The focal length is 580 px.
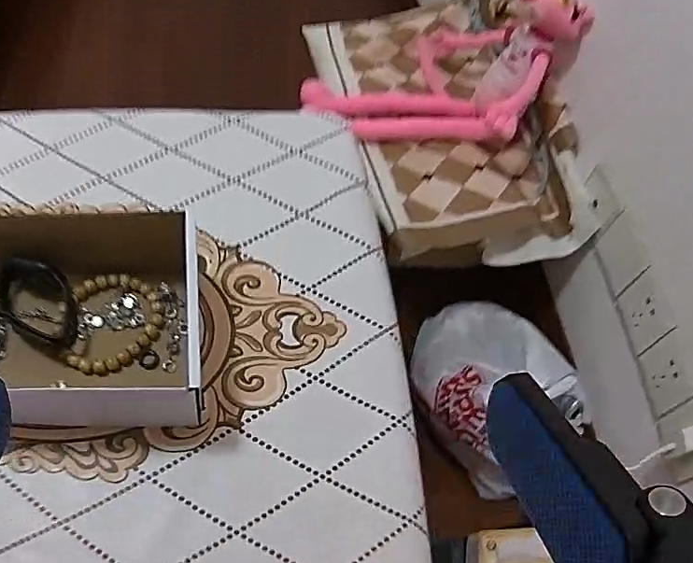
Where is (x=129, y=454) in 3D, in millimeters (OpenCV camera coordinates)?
(-131, 111, 330)

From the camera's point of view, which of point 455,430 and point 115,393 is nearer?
point 115,393

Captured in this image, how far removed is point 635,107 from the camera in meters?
0.67

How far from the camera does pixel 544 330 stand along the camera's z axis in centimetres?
89.5

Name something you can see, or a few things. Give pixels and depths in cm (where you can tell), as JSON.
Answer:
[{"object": "patterned table", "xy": [177, 541], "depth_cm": 30.9}, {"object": "wooden bead bracelet", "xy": [117, 358]}, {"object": "black band", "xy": [37, 293]}, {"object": "open white cardboard box", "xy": [56, 402], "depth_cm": 28.8}, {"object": "pink plush toy", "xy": [467, 83], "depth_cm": 92.6}, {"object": "wall power strip", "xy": [654, 335], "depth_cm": 67.3}]

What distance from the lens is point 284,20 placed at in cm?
132.7

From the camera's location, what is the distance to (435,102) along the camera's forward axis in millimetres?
861

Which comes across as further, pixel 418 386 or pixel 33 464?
pixel 418 386

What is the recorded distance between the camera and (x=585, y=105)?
775mm

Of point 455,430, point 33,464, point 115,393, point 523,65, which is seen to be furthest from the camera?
point 523,65

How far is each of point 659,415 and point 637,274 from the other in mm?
187

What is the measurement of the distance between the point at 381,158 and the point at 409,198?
80mm

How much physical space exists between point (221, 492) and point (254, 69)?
3.510ft

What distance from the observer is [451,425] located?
2.318ft

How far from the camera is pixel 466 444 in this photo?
71.1cm

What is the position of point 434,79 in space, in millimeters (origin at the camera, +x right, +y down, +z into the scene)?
(152, -325, 900)

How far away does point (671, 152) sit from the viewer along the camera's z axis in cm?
62.1

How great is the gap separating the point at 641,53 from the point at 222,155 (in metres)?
0.56
